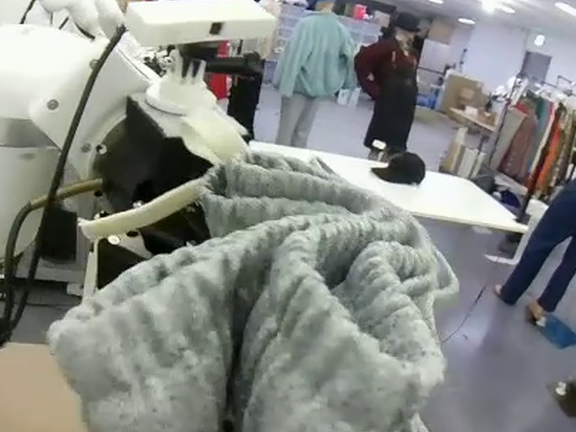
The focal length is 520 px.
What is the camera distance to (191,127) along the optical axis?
269 millimetres

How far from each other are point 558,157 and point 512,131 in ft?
1.95

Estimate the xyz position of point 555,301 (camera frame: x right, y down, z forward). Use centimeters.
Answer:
(173.0, 51.3, 299.6)

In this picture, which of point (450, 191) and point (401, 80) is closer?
point (450, 191)

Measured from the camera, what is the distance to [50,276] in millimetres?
2305

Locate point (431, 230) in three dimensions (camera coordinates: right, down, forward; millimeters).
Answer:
(1188, 108, 4168)

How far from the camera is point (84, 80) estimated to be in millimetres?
277

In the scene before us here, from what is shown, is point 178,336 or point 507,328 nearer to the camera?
point 178,336

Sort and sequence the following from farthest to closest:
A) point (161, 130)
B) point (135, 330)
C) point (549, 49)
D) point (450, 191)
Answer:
point (549, 49)
point (450, 191)
point (161, 130)
point (135, 330)

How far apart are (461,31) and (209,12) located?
6.54 metres

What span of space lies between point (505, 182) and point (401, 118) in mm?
1648

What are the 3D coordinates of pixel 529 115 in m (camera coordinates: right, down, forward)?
(2.259, -0.991, 4.449)

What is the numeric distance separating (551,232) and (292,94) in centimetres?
207.3

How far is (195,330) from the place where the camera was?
3.50 inches

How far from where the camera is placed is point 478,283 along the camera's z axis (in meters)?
3.46

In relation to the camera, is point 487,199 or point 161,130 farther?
point 487,199

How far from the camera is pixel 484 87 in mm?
6180

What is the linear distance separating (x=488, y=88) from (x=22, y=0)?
5.35 m

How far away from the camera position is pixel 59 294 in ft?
7.85

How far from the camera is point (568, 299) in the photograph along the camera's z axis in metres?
3.57

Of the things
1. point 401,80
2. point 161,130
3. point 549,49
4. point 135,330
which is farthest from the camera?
point 549,49

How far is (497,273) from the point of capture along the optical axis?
12.024 feet

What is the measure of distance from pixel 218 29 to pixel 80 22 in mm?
1990
